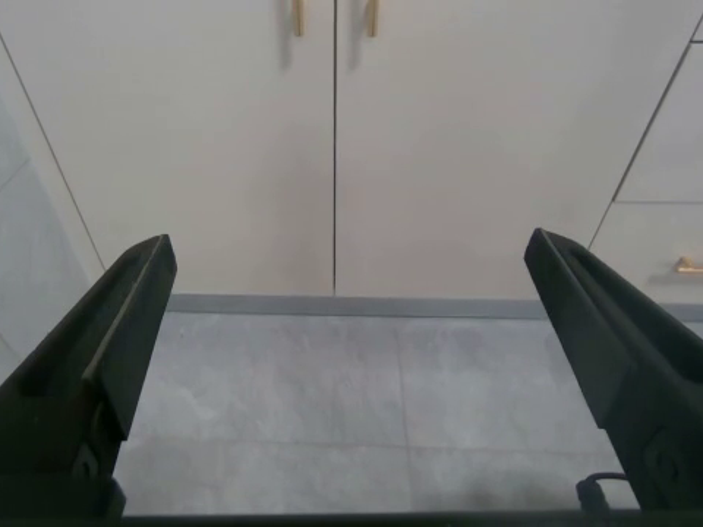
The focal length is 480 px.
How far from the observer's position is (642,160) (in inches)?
27.89

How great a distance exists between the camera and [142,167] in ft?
2.220

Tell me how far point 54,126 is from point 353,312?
630mm

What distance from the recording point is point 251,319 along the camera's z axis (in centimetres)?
98.5

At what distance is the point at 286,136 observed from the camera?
656mm

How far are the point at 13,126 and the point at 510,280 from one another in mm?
818

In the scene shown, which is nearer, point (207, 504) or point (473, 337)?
point (207, 504)

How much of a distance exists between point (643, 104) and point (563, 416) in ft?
1.743

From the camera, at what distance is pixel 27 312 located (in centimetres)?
64.3

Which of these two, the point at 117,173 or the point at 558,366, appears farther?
the point at 558,366

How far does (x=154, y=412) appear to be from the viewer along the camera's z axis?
2.729ft

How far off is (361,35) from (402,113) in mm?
116

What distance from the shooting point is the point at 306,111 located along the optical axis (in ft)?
2.073

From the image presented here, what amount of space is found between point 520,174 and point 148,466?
75.2 cm

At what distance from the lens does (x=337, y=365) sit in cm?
92.6

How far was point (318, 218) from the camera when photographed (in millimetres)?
762

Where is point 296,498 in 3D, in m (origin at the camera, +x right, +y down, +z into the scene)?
(-0.089, 0.374, 0.746)

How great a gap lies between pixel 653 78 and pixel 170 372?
0.892m

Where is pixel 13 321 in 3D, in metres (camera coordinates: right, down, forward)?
(-0.462, 0.079, 0.614)

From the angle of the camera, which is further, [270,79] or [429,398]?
[429,398]

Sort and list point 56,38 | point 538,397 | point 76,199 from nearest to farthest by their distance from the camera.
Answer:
point 56,38, point 76,199, point 538,397

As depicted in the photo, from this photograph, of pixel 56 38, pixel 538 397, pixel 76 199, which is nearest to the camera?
pixel 56 38

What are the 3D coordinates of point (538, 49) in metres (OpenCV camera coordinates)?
(0.223, -0.258, 0.589)
